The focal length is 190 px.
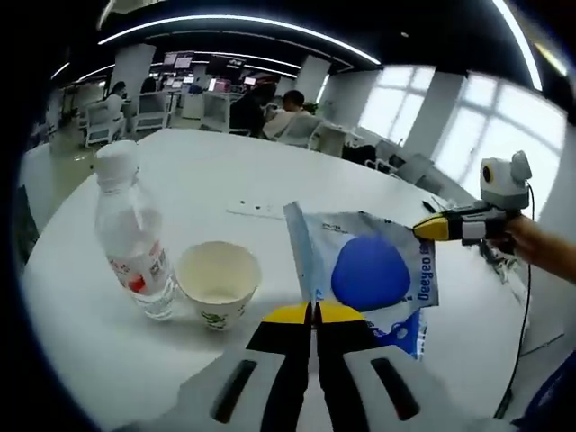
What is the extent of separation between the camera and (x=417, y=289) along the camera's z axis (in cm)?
19.1

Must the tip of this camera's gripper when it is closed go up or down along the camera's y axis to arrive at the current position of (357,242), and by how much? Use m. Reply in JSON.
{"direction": "up", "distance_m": 0.030}

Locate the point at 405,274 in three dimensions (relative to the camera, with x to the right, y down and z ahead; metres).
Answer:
(0.113, 0.059, 0.193)

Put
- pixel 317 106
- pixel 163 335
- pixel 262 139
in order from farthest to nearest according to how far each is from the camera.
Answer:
pixel 317 106 → pixel 262 139 → pixel 163 335

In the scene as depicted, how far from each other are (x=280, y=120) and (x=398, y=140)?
227.5 cm

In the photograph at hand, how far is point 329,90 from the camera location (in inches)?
202.23

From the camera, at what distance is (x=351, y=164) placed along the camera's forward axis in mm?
953

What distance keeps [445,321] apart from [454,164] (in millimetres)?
2474

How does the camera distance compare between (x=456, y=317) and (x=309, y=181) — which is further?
(x=309, y=181)

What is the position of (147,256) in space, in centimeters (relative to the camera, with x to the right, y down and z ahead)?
(-11.4, 2.5, 9.8)

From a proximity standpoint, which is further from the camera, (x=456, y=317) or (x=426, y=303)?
(x=456, y=317)

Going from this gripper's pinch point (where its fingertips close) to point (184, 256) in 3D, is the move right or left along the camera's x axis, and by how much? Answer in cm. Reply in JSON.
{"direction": "left", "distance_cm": 10.4}

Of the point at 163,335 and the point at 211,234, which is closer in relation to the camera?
the point at 163,335

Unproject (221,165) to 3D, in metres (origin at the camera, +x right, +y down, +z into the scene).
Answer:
(-0.238, -0.160, 0.479)

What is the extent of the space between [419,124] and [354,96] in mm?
2544

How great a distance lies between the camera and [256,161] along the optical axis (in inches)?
22.35

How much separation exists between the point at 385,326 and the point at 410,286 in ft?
0.20

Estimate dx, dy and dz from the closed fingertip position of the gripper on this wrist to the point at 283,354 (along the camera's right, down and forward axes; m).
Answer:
(-0.006, -0.002, -0.067)

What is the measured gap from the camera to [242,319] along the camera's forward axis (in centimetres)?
18.7

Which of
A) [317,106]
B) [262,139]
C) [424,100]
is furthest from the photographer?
[317,106]

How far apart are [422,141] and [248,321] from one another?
3.10m

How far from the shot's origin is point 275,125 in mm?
1678

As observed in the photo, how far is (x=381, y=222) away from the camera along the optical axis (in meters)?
0.21

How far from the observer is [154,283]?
110 mm

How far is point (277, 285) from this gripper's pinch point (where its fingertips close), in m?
0.13

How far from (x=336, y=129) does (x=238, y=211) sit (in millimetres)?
3043

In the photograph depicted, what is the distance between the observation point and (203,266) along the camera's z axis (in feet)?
0.50
